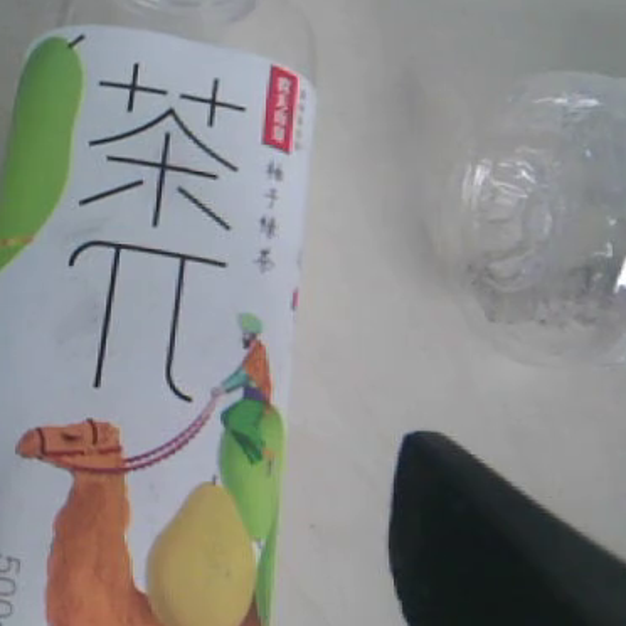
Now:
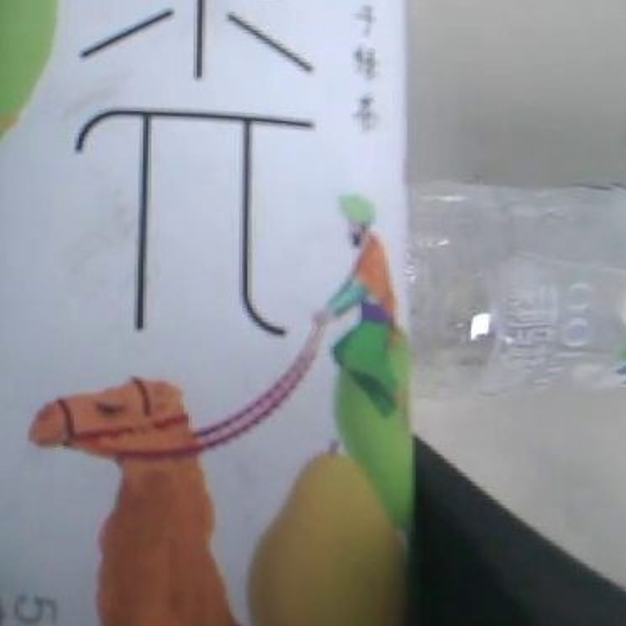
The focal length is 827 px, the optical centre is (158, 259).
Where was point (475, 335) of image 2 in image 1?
[611, 287]
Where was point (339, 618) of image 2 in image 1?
moved
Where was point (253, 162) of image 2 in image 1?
moved
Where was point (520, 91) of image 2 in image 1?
out of view
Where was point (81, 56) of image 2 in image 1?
moved
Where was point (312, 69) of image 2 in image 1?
moved
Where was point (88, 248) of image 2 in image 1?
moved
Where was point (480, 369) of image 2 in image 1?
[611, 333]
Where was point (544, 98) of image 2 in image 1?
out of view
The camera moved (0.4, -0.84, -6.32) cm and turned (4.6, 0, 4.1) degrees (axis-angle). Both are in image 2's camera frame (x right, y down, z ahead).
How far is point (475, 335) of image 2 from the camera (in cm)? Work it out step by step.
In image 1: (611, 287)
Lens distortion: small
Corrected for the turn = (611, 287) rotated by (-4.6, 0, -4.1) degrees = (616, 321)
Disparity in x = 616 - 475 = 141 px
Pixels from centre = 616 - 158 = 458 px
Depth = (focal length * move right - pixels from centre * move ahead) / disparity = (827 * 0.4 - 458 * (-6.32)) / 141 = (330.8 - (-2894.56)) / 141 = 3225.36 / 141 = 22.9 cm
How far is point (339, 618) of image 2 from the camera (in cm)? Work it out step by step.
In image 1: it moved, so can't triangulate
Depth by eye: about 8.4 cm
